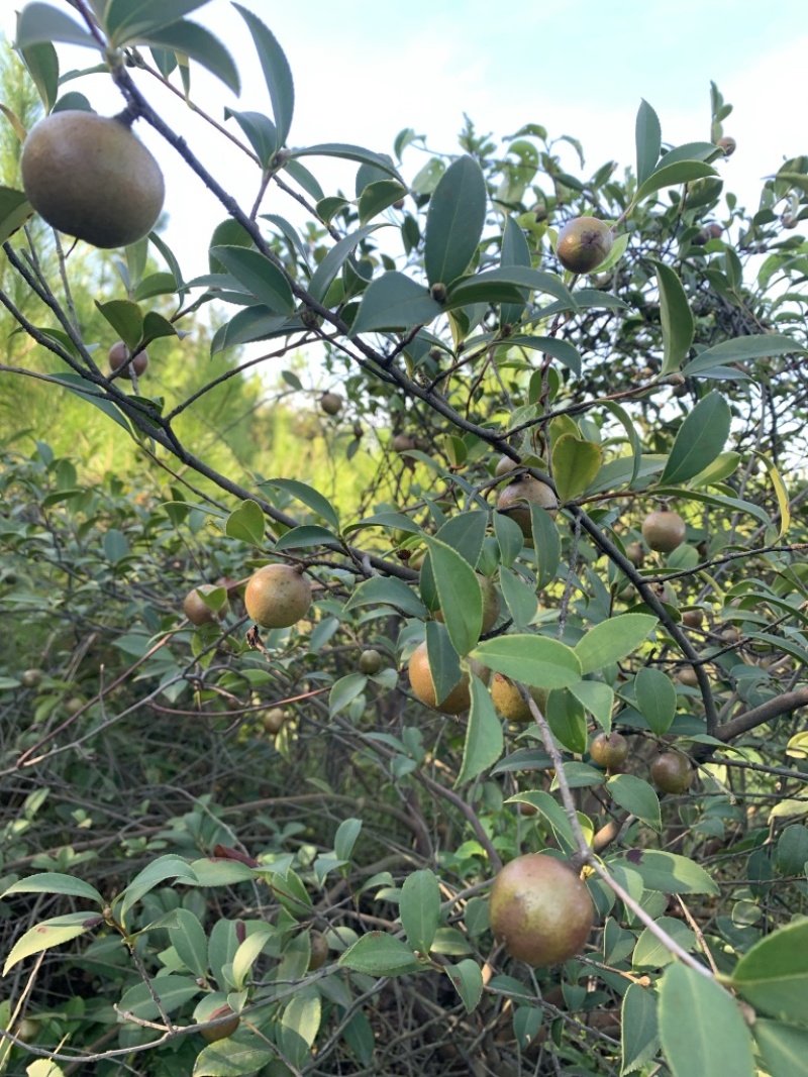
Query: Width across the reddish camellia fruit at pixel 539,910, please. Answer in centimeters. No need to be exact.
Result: About 3 centimeters, judging by the image.
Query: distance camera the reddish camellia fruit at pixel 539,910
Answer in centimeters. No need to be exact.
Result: 26 centimeters from the camera.
